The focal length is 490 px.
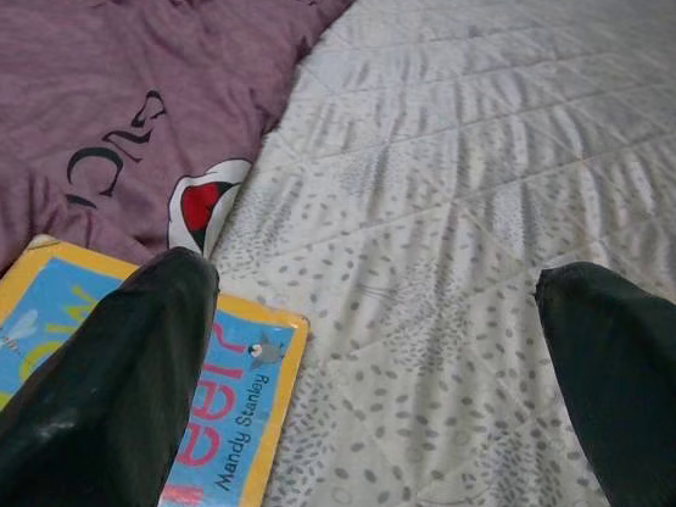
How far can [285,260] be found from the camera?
38.9 centimetres

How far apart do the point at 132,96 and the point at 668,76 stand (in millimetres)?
786

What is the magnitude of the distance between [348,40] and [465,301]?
1.428 feet

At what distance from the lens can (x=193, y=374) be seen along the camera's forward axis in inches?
3.49

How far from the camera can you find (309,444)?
0.295m

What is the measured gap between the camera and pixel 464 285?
0.401 m

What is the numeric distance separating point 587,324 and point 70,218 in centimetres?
33.7

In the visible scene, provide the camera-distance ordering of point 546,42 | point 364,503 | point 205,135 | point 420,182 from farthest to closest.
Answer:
point 546,42 > point 420,182 > point 205,135 > point 364,503

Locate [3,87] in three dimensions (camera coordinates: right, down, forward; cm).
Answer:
(-29.8, -14.8, 44.3)

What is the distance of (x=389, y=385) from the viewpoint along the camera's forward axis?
33.0cm

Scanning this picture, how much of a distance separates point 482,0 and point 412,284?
687 mm

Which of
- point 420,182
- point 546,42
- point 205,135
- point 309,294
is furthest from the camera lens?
point 546,42

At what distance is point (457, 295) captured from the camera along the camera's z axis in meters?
0.393

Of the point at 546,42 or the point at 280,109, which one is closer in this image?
the point at 280,109

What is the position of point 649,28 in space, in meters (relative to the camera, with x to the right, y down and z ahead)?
(0.575, -0.414, 0.915)

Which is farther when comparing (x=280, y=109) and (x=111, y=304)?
(x=280, y=109)

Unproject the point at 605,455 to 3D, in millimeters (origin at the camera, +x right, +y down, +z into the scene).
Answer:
(42, 32, 78)

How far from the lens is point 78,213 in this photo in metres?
0.338

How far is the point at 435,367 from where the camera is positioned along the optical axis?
345 mm

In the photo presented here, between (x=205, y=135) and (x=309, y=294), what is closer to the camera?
(x=309, y=294)

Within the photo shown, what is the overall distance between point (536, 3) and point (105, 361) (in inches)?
40.95

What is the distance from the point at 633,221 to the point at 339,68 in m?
0.372

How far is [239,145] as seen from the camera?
1.405ft
